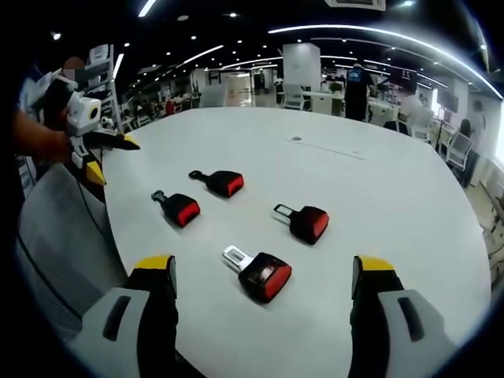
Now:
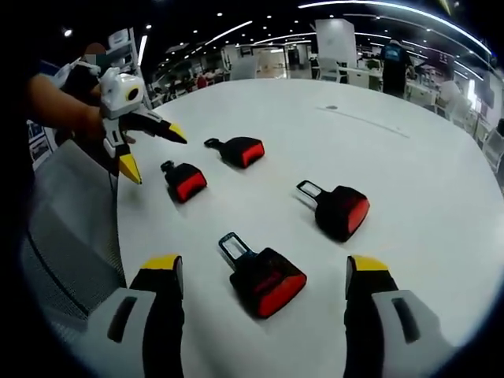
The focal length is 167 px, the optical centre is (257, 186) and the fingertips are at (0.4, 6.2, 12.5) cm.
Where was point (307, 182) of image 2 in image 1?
[281, 205]
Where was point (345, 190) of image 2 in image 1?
[310, 209]
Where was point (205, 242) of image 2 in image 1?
[209, 255]
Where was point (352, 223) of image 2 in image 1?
[317, 231]
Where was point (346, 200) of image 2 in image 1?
[311, 215]
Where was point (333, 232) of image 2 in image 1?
[304, 238]
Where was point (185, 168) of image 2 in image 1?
[180, 199]
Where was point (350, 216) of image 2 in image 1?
[315, 226]
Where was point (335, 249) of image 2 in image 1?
[307, 250]
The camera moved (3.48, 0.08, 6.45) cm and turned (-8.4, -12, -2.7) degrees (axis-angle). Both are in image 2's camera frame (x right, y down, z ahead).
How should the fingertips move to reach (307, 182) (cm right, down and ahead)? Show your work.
Match in image 1: (281, 205)
Lens distortion: too large to triangulate
Depth by eye ≈ 21.8 cm
Right of the camera ≈ 6.7 cm
Down from the camera ≈ -0.6 cm
From the fingertips = (right, down, depth) − fingertips = (6.7, -0.6, 21.8) − (0.4, 6.2, 12.5) = (6.3, -6.8, 9.3) cm
Between the fingers? no
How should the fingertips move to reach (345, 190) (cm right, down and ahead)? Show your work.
Match in image 1: (310, 209)
Lens distortion: small
With the camera's turn undone = (310, 209) rotated by (8.4, 12, 2.7) degrees = (350, 189)
Shift in x = 350 − 345 = 5 px, too small to triangulate
Depth by eye ≈ 16.6 cm
Right of the camera ≈ 9.7 cm
Down from the camera ≈ 0.5 cm
From the fingertips = (right, down, depth) − fingertips = (9.7, 0.5, 16.6) − (0.4, 6.2, 12.5) = (9.3, -5.7, 4.1) cm
Between the fingers? no
